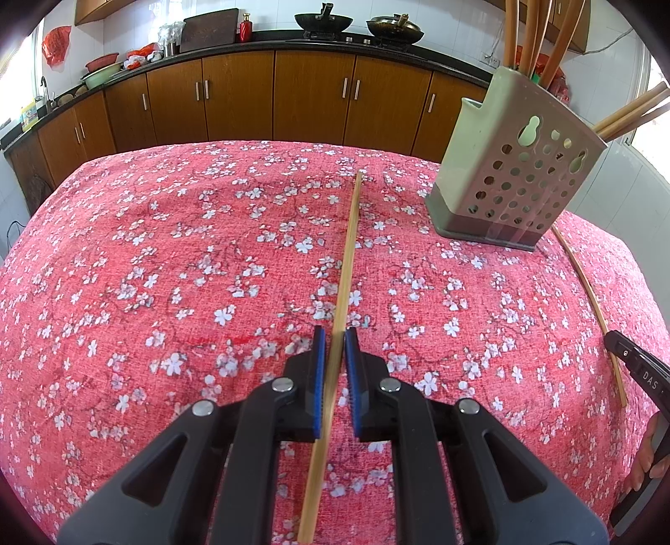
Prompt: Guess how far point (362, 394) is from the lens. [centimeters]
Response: 7.2 centimeters

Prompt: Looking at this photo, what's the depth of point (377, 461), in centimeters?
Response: 9.4 centimeters

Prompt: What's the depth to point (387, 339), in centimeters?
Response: 13.5 centimeters

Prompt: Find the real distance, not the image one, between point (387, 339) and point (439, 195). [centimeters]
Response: 13.9 centimeters

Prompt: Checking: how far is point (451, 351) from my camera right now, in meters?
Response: 0.133 meters

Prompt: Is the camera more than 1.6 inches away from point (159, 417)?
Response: yes

